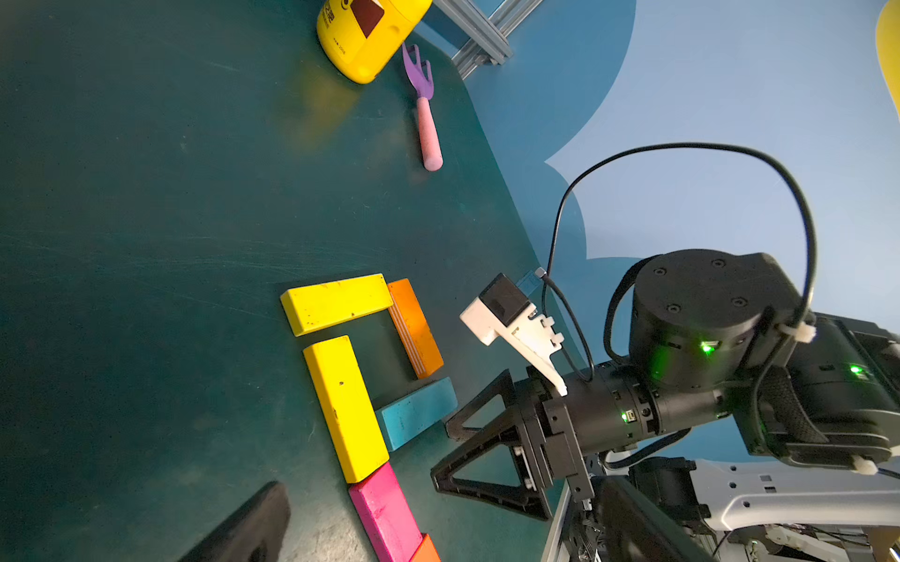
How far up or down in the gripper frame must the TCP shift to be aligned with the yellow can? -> According to the wrist camera, the yellow can sits relative to the claw's center line at 6.5 inches up.
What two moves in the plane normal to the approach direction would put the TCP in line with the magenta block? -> For a straight-on approach to the magenta block, shift the end effector 1.7 inches left and 4.5 inches down.
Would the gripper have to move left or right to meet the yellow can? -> Relative to the end effector, the yellow can falls on the left.
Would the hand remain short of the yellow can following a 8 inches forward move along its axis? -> Yes
